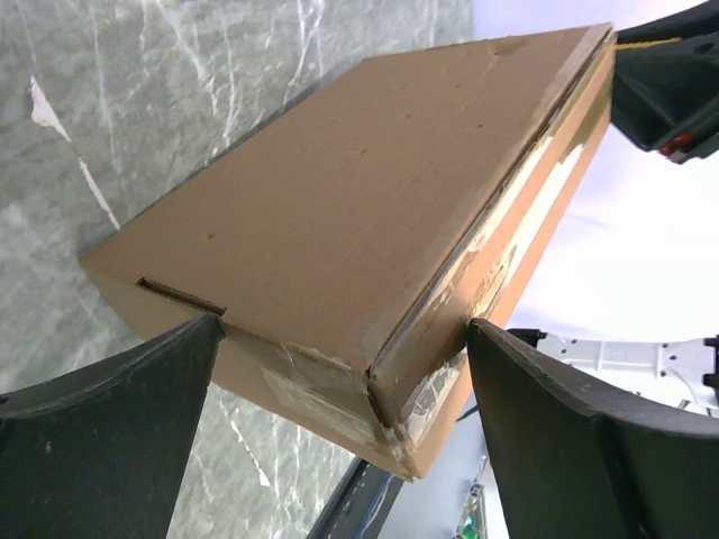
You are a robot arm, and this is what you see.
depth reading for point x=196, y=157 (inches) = 10.5
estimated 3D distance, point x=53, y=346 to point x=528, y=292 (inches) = 34.4
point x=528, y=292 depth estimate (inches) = 36.4
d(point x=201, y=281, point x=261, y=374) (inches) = 1.6
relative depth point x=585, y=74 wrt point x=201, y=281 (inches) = 1.8
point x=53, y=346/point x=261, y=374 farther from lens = point x=53, y=346
